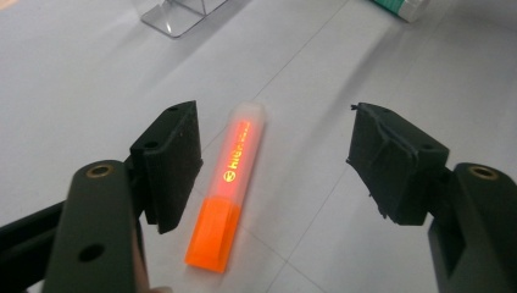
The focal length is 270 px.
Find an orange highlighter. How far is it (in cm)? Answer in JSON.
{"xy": [235, 183], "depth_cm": 17.2}
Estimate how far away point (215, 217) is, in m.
0.160
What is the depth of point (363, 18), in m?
0.267
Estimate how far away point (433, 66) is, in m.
0.234
